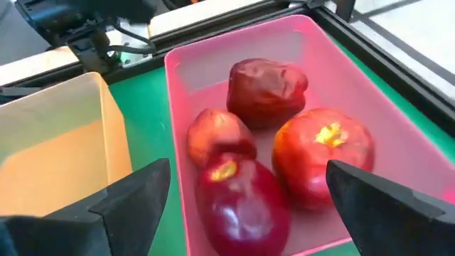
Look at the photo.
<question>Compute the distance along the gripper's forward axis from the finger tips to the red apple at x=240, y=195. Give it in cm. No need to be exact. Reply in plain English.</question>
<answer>The forward offset of the red apple at x=240, y=195 from the gripper's fingertips along the tool axis is 3 cm.</answer>
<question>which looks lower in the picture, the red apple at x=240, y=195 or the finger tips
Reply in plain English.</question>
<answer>The red apple at x=240, y=195 is lower in the picture.</answer>
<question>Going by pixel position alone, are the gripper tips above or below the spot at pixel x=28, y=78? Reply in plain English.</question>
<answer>In the picture, the gripper tips are below the spot at pixel x=28, y=78.</answer>
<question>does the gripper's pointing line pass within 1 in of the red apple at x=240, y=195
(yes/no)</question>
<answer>No.</answer>
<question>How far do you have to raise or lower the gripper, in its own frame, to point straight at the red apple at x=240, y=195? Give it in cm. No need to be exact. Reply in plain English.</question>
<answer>For the arm to point straight at the red apple at x=240, y=195, its up/down shift in gripper coordinates is 4 cm down.</answer>
